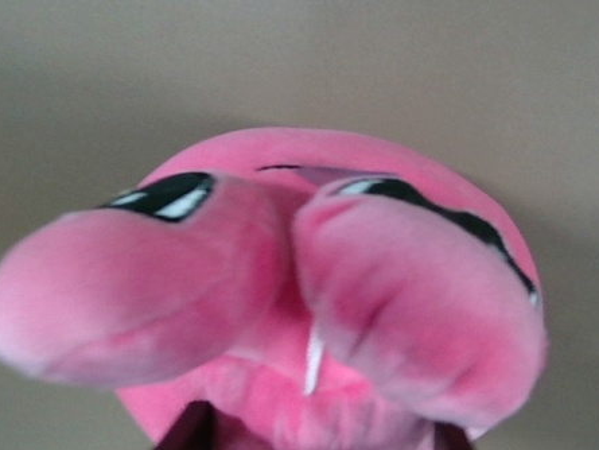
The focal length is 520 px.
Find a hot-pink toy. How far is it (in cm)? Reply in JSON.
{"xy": [318, 283], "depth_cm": 9.6}
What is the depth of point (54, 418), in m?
0.32
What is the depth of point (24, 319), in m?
0.08
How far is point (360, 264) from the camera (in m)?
0.09
